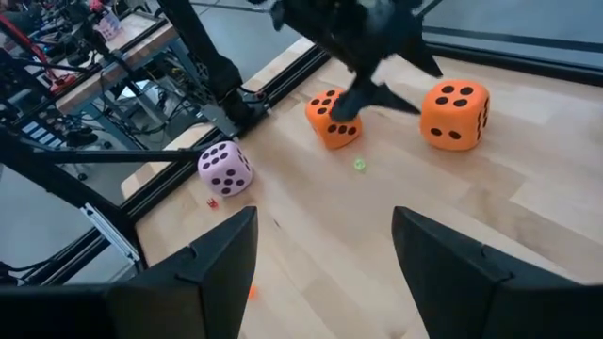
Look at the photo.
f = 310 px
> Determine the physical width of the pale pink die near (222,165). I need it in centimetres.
About 8.6 centimetres
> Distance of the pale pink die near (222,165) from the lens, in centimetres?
About 56.0 centimetres
